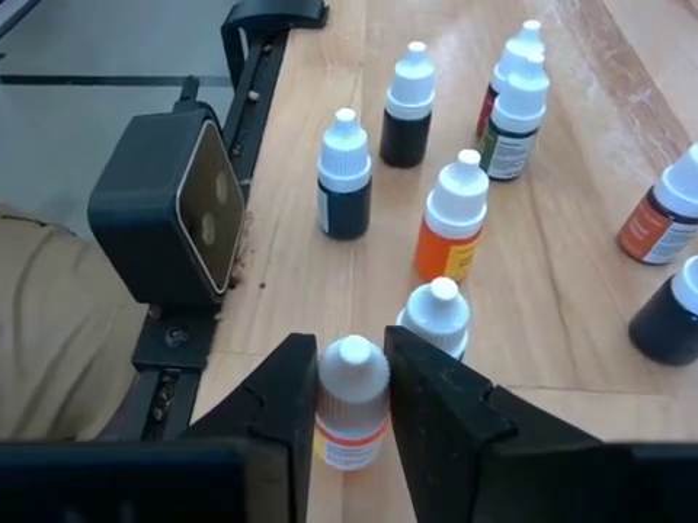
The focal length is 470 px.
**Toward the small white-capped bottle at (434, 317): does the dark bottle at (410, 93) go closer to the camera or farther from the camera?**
closer

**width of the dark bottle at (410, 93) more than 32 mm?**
no

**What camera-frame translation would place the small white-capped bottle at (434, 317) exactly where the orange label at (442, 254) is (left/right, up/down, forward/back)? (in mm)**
right 14, up 15, forward 42

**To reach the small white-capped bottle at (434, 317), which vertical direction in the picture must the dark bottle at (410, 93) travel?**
down

